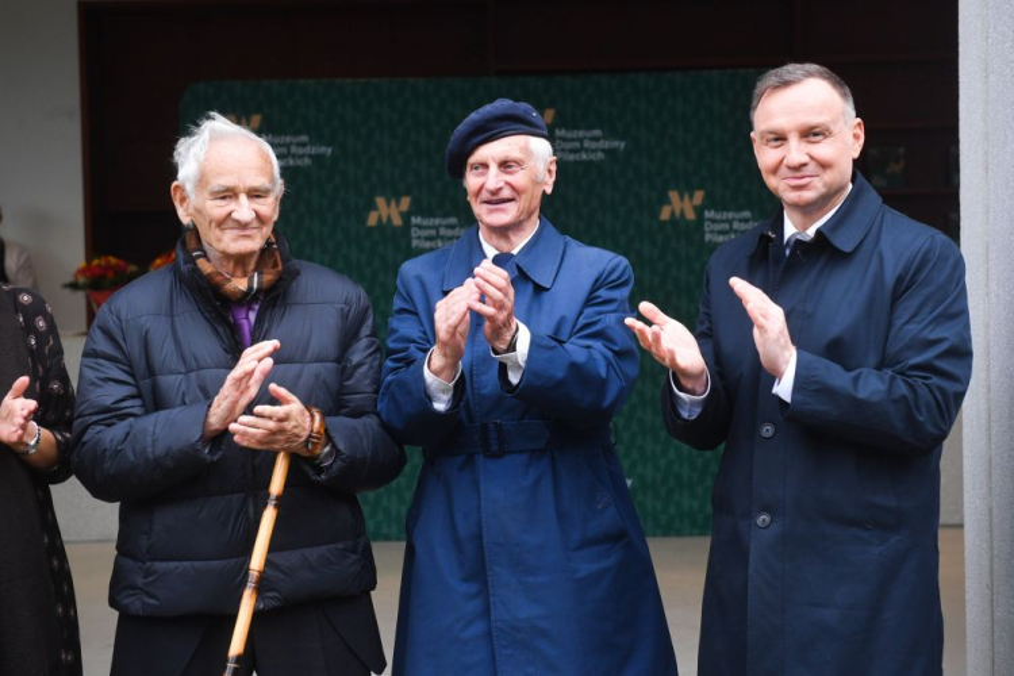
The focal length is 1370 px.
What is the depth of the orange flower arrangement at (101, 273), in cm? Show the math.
Endpoints: (65, 282), (136, 276)
Actual size ≈ 34.4 cm
Apparent size = √((136 − 65)² + (282 − 276)²) = 71 px
Distance = focal length × actual size / apparent size = 1370 × 34.4 / 71 = 663.8 cm
